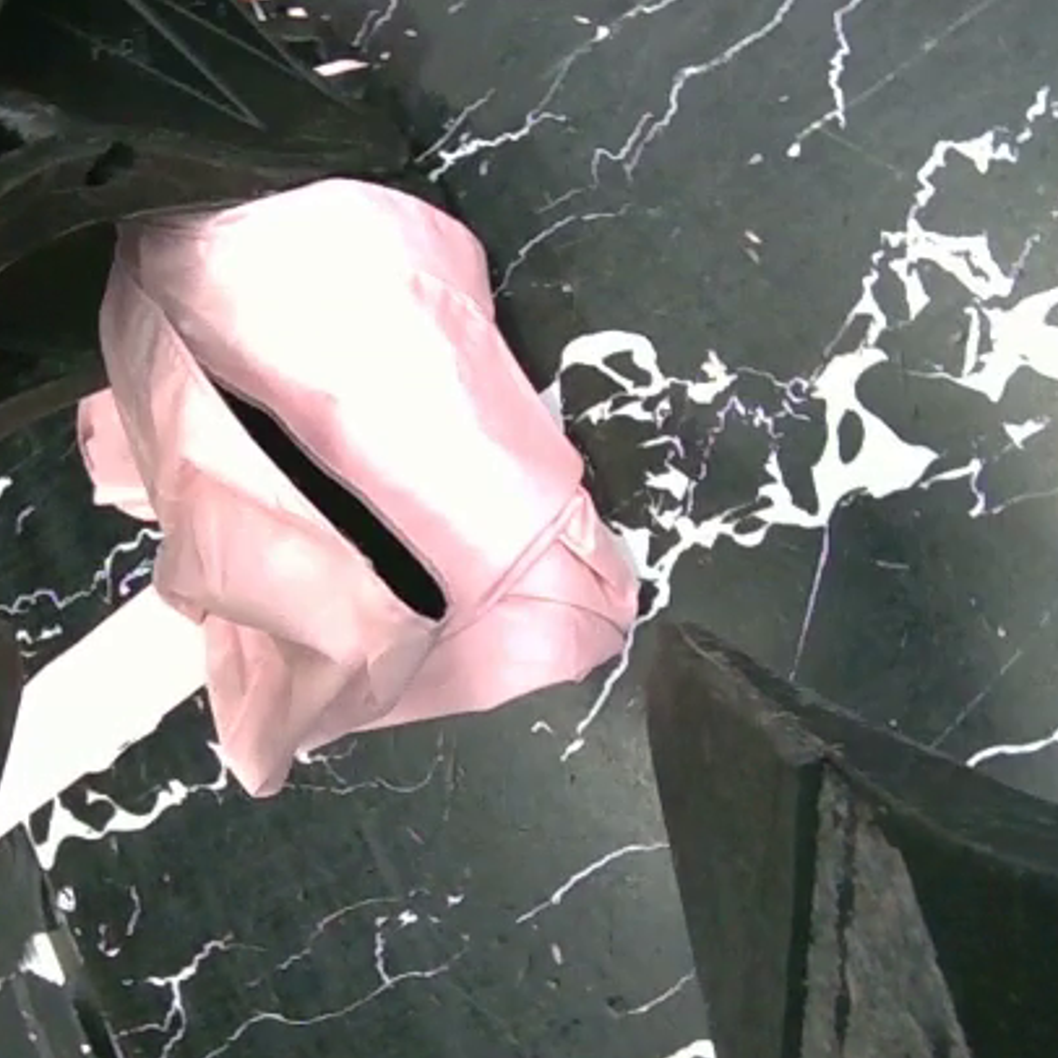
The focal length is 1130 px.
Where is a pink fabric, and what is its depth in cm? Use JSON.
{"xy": [311, 295], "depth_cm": 19.8}
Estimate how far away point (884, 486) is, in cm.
21.2
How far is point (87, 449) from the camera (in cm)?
27.7
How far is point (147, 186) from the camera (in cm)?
17.7
